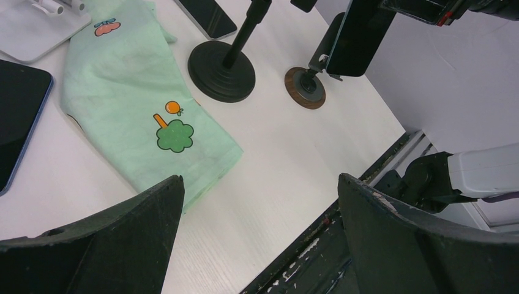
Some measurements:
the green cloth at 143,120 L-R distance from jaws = left by 14.8 centimetres
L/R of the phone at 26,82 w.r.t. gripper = left
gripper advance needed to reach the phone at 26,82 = 15.9 centimetres
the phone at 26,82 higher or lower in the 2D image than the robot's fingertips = higher
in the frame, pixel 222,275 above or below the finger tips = below
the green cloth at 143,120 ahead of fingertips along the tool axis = 15.7 centimetres
